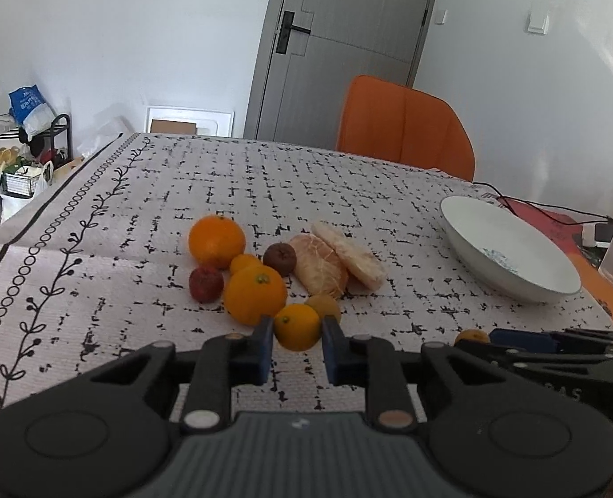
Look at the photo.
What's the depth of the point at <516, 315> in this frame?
roughly 27.6cm
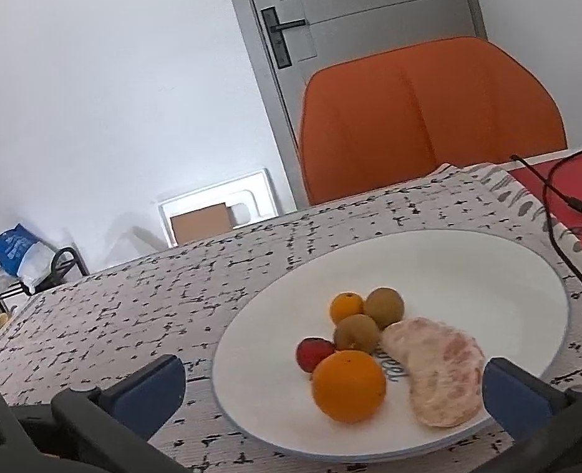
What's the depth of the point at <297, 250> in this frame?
roughly 46.3cm
